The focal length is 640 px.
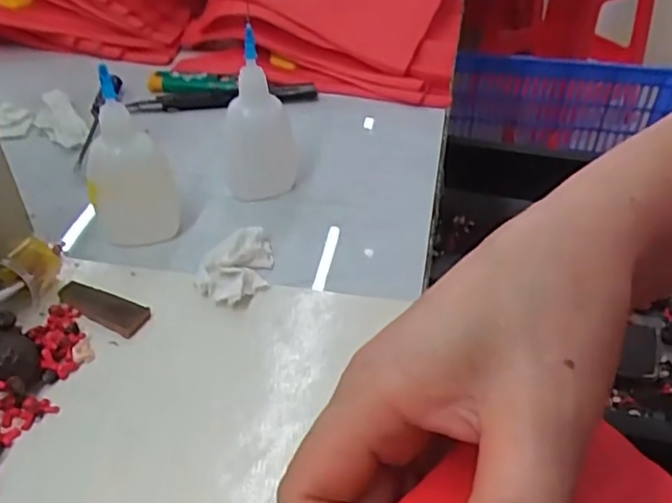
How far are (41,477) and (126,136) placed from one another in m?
0.168

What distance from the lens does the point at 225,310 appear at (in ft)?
1.061

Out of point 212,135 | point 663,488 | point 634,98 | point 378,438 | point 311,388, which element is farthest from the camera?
point 634,98

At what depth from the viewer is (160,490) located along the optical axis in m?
0.253

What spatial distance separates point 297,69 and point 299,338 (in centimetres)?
28.4

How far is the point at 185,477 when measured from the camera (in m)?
0.258

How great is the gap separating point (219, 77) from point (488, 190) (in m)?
0.426

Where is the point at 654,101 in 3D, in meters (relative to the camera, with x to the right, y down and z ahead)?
(0.704, -0.332, 1.415)

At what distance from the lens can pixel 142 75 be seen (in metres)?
0.504

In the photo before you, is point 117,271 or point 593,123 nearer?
point 117,271

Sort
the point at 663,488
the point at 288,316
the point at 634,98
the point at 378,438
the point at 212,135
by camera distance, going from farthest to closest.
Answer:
1. the point at 634,98
2. the point at 212,135
3. the point at 288,316
4. the point at 663,488
5. the point at 378,438

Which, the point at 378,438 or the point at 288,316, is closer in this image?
the point at 378,438

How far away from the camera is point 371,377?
0.170 m

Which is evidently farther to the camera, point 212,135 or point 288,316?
point 212,135

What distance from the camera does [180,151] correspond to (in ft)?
1.447

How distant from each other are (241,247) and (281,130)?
0.263 feet

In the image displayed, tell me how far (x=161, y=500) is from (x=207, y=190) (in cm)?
20.6

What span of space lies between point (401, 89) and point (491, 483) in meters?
0.376

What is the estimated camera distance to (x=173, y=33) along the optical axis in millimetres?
554

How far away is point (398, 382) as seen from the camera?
16.7 cm

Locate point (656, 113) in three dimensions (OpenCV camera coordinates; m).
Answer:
(0.724, -0.312, 1.446)

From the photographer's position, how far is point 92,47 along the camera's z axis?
55.0 centimetres

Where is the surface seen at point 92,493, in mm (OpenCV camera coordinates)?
(-96, 95, 253)
